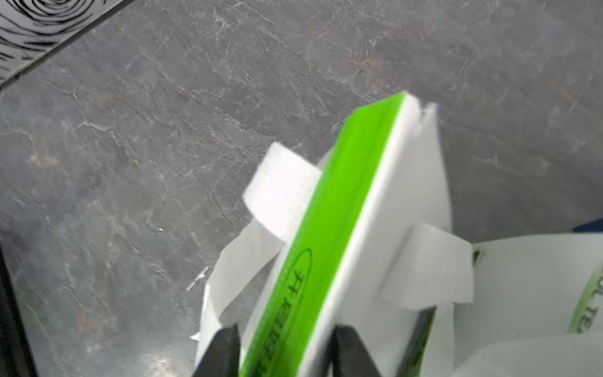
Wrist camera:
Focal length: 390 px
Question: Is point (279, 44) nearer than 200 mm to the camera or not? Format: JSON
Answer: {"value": false}

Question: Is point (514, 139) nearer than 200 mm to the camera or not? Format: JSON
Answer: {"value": false}

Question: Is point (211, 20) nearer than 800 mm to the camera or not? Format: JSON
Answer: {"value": true}

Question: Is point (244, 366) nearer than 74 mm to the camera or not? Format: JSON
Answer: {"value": false}

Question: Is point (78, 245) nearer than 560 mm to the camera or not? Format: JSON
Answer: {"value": true}

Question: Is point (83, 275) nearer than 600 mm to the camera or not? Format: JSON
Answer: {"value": true}

